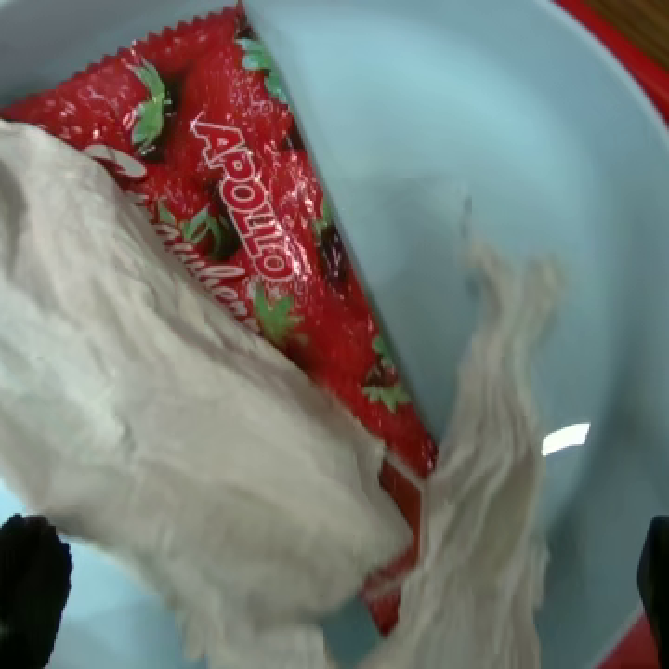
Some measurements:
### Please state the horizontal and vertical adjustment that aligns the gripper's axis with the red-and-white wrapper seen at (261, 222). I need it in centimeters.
Go 1.8 centimeters to the left and 3.8 centimeters up.

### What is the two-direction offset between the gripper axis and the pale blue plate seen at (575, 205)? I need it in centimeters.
The sideways and vertical offset from the gripper's axis to the pale blue plate seen at (575, 205) is 4.9 centimeters to the right and 4.0 centimeters up.

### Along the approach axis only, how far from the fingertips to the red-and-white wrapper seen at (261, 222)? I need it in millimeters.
The red-and-white wrapper seen at (261, 222): 52 millimeters.

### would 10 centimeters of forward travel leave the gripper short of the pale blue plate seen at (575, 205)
No.

